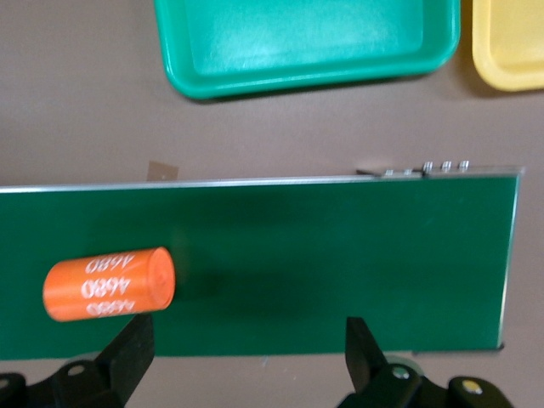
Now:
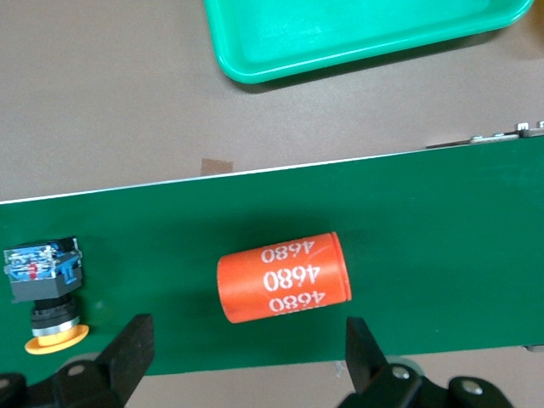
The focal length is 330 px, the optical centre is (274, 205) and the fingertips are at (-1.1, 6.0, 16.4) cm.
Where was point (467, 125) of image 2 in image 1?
[394, 153]
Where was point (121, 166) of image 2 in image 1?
[71, 161]
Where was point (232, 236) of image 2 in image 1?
[167, 240]
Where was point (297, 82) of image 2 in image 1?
[242, 98]
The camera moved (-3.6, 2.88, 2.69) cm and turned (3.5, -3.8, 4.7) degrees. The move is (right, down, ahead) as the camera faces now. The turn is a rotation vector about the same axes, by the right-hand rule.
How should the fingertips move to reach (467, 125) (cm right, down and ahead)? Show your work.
In image 1: (394, 153)
Lens distortion: small
Corrected for the turn = (394, 153) rotated by (-3.5, 3.8, -4.7) degrees = (414, 162)
Shift in x = 414 − 467 = -53 px
Pixels from centre = 414 − 274 = 140 px
Depth = (focal length × move right − pixels from centre × move ahead) ÷ shift = (330 × (-3.6) − 140 × 2.69) ÷ (-53) = (-1188 − 376.6) ÷ (-53) = -1564.6 ÷ (-53) = 29.5 cm
Right of the camera ≈ 17.5 cm
Down from the camera ≈ -7.3 cm
Offset = (right, down, depth) − fingertips = (17.5, -7.3, 29.5) − (-1.1, 6.0, 16.4) = (18.6, -13.3, 13.1) cm
Between the fingers? no
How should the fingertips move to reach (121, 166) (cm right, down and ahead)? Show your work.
In image 1: (71, 161)
Lens distortion: small
Corrected for the turn = (71, 161) rotated by (-3.5, 3.8, -4.7) degrees = (99, 198)
Shift in y = 198 − 166 = 32 px
Pixels from centre = 198 − 205 = -7 px
Depth = (focal length × move down − pixels from centre × move ahead) ÷ shift = (330 × 2.88 − (-7) × 2.69) ÷ 32 = (950.4 − (-18.83)) ÷ 32 = 969.23 ÷ 32 = 30.3 cm
Right of the camera = (x − centre x) × depth ÷ focal length = (121 − 274) × 30.3 ÷ 330 = -14.0 cm
Down from the camera = (y − centre y) × depth ÷ focal length = (166 − 205) × 30.3 ÷ 330 = -3.6 cm
Offset = (right, down, depth) − fingertips = (-14.0, -3.6, 30.3) − (-1.1, 6.0, 16.4) = (-12.9, -9.6, 13.9) cm
Between the fingers? no
